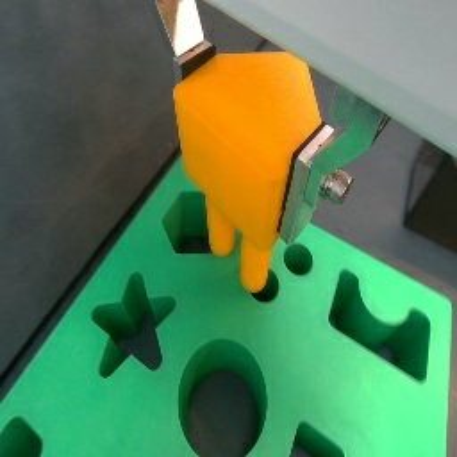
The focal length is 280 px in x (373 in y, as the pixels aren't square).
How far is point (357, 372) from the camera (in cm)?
17.2
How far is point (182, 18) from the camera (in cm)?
12.9
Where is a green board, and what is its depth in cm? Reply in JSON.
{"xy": [341, 352], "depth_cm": 17.8}
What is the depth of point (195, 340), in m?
0.18
